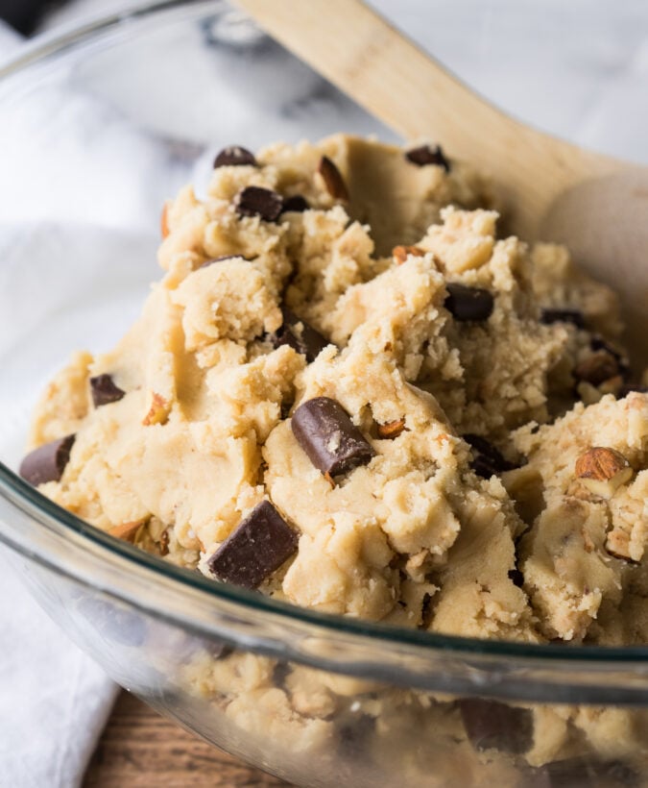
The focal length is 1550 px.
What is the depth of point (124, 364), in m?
0.321
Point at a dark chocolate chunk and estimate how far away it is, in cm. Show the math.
Position in the image: (254, 548)
Endpoints: (220, 578), (284, 520)
Apparent span = √((284 − 220)² + (578 − 520)²) = 86 px
Real span ≈ 1.5 cm
Distance from the camera = focal length × real span ÷ apparent span = 1550 × 1.5 ÷ 86 = 27.0 cm
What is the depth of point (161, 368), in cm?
29.6
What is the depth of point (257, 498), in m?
0.277
